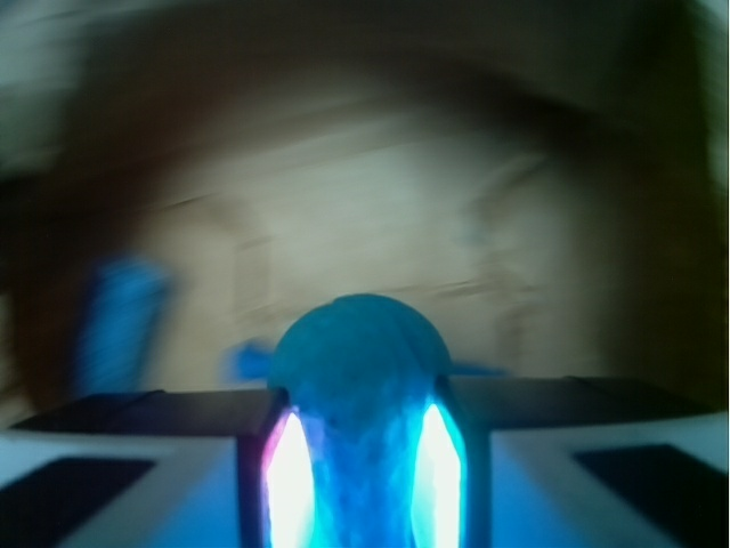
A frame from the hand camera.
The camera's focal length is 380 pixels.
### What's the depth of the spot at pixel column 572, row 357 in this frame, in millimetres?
164 millimetres

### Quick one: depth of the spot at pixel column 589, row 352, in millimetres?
163 millimetres

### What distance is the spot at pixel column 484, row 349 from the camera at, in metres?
0.166 metres

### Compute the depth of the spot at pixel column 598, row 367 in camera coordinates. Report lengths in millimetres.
163 millimetres

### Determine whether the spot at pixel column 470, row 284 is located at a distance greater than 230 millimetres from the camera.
nope

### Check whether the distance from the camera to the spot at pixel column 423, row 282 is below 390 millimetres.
yep

